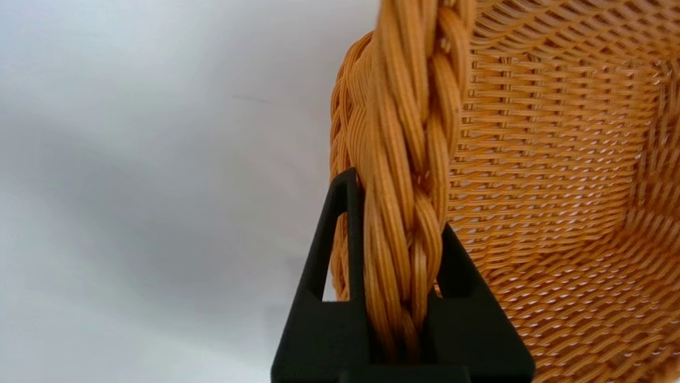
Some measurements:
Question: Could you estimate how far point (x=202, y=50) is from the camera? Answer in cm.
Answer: Somewhere near 18 cm.

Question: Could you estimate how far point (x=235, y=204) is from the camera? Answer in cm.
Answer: Somewhere near 21 cm.

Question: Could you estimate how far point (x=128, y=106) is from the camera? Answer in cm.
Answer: Somewhere near 17 cm.

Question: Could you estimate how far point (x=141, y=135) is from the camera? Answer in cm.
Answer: Somewhere near 18 cm.

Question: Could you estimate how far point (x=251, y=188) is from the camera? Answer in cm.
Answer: Somewhere near 21 cm.

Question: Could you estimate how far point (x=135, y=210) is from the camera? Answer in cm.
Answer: Somewhere near 19 cm.

